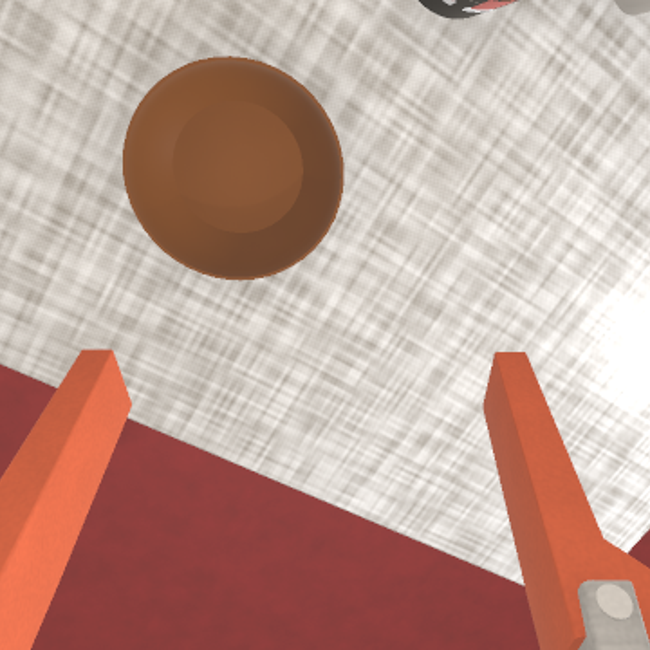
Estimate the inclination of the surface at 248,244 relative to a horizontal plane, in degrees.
52°

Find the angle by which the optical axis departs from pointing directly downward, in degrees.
22°

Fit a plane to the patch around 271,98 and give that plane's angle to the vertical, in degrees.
38°

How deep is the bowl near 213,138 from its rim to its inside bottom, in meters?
0.025 meters

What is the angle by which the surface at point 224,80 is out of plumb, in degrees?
33°

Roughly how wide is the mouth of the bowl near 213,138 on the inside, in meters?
0.088 meters

